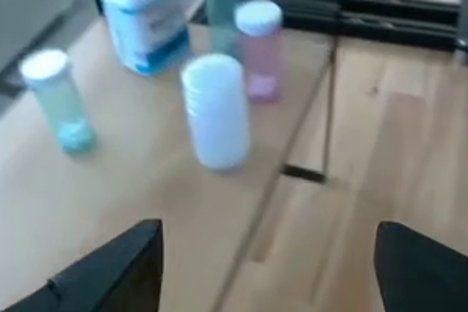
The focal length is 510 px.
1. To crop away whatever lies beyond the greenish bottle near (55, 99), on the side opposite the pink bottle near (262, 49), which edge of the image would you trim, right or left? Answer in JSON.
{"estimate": "left"}
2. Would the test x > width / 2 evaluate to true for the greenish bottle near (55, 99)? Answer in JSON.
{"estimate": "no"}
